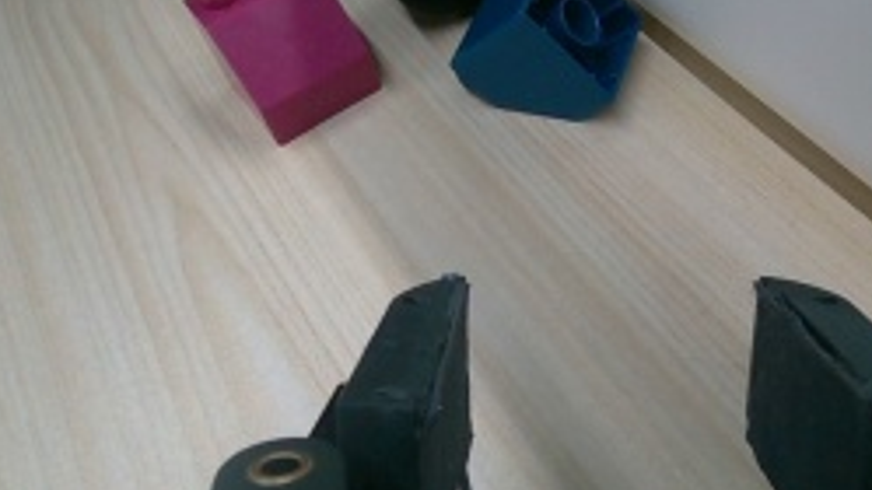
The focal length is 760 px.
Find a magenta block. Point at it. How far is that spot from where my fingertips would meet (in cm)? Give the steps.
Where the fingertips would meet: pixel (605, 331), depth ≈ 11.2 cm
Magenta block: pixel (264, 8), depth ≈ 18.4 cm
Ahead = object depth − fingertip depth = 18.4 − 11.2 = 7.2 cm
Right of the fingertips ≈ -7.7 cm
Down from the fingertips ≈ -7.4 cm
Straight-line distance = √(ahead² + right² + down²) = √(7.2² + (-7.7)² + (-7.4)²) = 12.9 cm
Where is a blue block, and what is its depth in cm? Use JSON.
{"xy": [544, 50], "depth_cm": 17.6}
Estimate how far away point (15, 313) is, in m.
0.176
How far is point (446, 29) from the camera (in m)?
0.215
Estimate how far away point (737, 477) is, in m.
0.142
